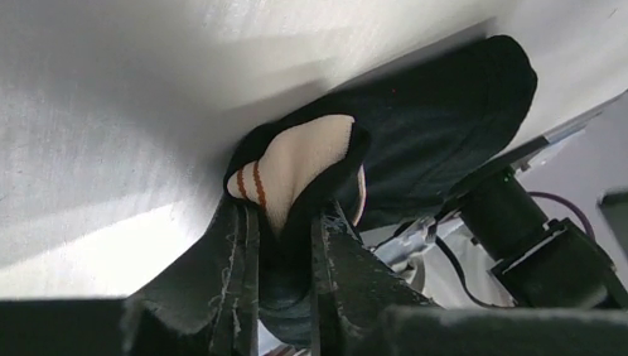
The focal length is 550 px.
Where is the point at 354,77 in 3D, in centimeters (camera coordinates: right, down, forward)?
(1.1, -2.9, 15.6)

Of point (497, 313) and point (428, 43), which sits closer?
point (497, 313)

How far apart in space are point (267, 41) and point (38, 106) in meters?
0.05

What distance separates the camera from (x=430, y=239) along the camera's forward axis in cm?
49.2

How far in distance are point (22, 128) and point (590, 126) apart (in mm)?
800

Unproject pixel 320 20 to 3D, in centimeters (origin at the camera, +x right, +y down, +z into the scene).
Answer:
(0.1, -3.4, 11.9)

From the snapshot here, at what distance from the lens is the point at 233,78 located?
11.8cm

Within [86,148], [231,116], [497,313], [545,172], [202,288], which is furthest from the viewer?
[545,172]

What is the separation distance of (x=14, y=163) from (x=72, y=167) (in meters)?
0.01

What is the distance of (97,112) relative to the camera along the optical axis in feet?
0.33

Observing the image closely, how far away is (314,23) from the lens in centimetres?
11.8

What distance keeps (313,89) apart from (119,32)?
0.07 m

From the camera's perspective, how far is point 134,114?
108 millimetres

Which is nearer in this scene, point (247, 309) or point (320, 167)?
point (247, 309)

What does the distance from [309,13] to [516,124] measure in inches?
4.26

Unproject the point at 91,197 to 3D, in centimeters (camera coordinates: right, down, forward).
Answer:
(-5.1, 0.4, 12.7)

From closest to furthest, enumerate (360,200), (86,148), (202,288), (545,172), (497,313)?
(497,313)
(202,288)
(86,148)
(360,200)
(545,172)

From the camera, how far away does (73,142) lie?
104mm

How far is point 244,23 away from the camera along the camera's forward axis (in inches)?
4.07

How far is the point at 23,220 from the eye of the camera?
11.8cm

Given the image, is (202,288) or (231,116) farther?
(231,116)

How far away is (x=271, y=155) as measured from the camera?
0.451 ft

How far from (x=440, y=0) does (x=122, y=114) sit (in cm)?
8.8
